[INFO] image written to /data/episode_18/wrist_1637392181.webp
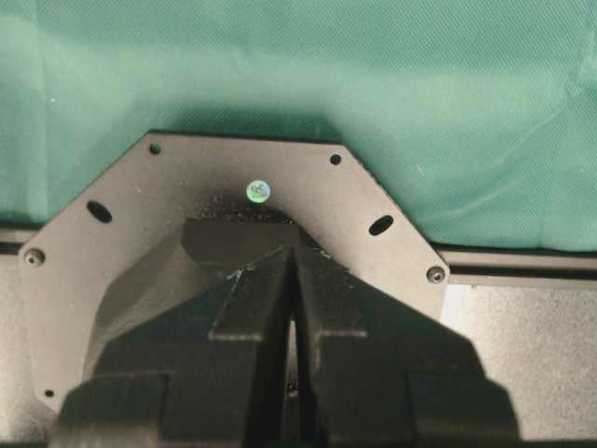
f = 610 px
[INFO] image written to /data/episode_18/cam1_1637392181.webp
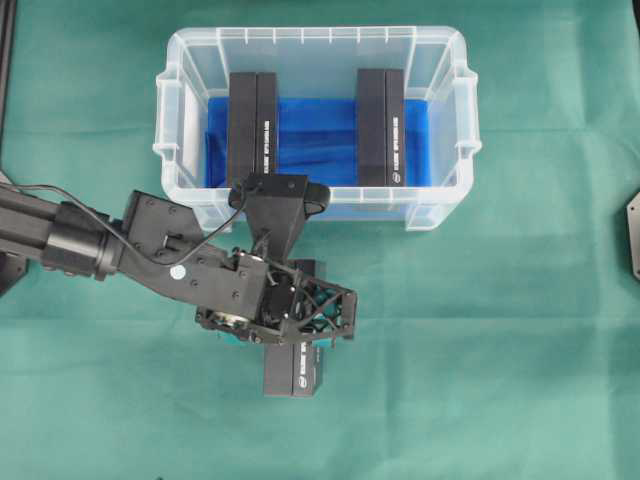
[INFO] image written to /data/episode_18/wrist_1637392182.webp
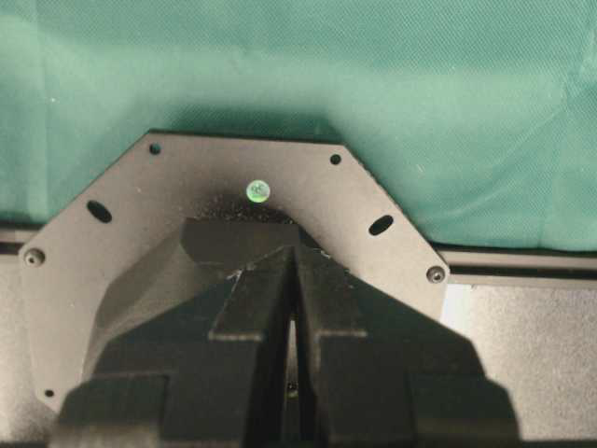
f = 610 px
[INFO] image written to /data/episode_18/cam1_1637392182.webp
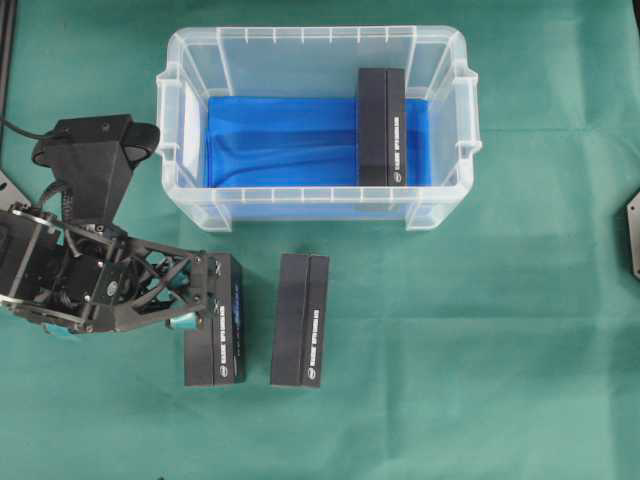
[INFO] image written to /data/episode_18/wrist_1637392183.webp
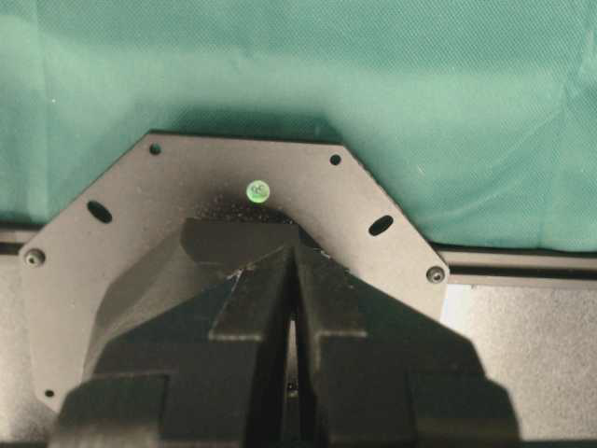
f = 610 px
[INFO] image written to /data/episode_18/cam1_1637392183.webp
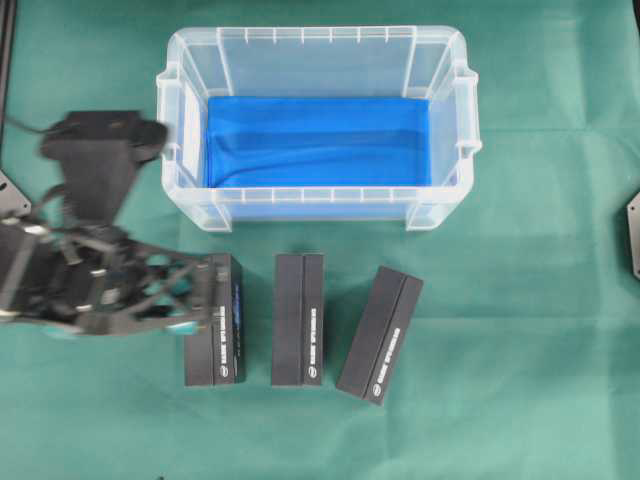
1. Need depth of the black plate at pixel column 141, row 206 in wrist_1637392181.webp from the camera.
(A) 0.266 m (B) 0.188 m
(A)
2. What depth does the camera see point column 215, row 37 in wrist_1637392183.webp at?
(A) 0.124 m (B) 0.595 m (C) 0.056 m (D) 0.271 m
(D)
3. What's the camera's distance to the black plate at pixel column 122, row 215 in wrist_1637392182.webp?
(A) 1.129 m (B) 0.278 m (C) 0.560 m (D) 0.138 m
(B)
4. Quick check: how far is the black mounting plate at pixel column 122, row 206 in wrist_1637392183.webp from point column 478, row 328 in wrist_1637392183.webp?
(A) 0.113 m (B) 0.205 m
(B)
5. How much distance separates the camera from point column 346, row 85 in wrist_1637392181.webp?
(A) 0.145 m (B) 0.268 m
(B)
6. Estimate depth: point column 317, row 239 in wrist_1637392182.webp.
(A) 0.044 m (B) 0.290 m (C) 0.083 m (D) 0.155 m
(B)
